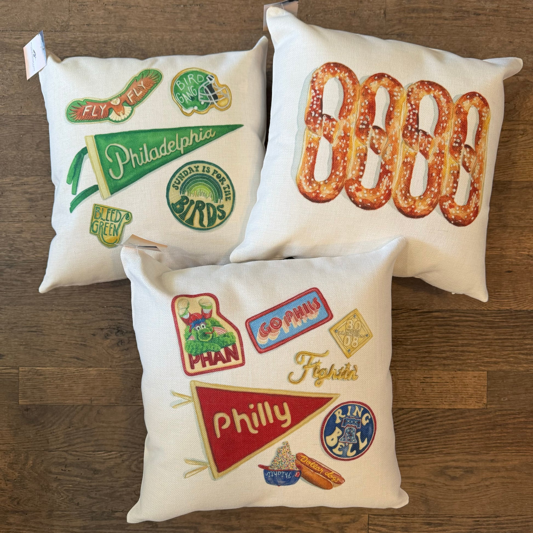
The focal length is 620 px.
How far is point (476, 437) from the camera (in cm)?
113.2
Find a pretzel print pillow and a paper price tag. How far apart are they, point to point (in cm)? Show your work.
Pretzel print pillow: pixel (378, 152), depth ~ 96.7 cm
Paper price tag: pixel (35, 55), depth ~ 107.1 cm
Difference across the image ~ 59.8 cm
Depth difference = 107.1 - 96.7 = 10.4 cm
Straight-line distance = sqrt(difference across the image**2 + depth difference**2) = sqrt(59.8**2 + 10.4**2) = 60.7 cm
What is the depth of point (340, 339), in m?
0.946
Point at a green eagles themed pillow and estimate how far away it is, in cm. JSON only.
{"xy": [152, 158], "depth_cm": 101.6}
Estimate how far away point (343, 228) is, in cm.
98.1
